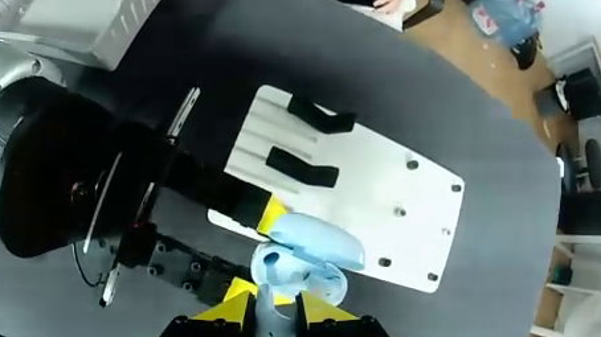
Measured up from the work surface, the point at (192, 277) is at 5.8in.
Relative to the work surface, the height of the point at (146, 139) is 6.3in.
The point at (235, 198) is 6.0in above the work surface.
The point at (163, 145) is 6.3in above the work surface.
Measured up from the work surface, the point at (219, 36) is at 0.0in.
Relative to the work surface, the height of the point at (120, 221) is 6.2in.
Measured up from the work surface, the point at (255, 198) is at 6.1in.
